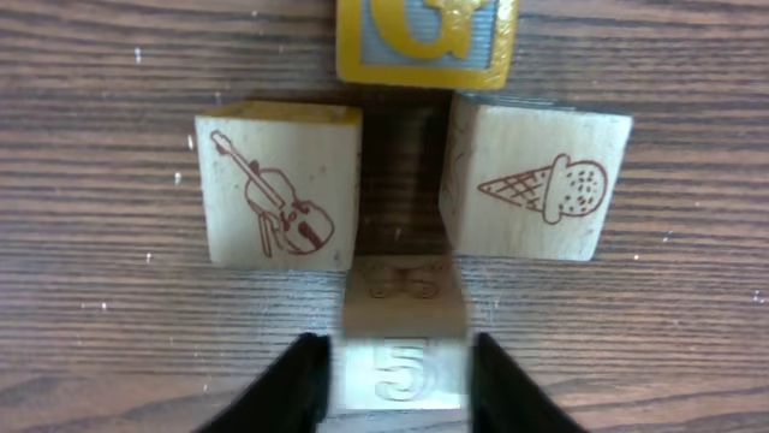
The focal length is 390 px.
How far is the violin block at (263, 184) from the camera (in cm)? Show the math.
True span ≈ 3.0 cm
Endpoints: (201, 182), (358, 188)
Apparent span = √((358 − 201)² + (188 − 182)²) = 157 px
Depth = focal length × true span / apparent span = 390 × 3.0 / 157 = 7.5 cm
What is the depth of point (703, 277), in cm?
11.8
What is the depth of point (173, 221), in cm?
11.0
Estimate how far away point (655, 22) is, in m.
0.092
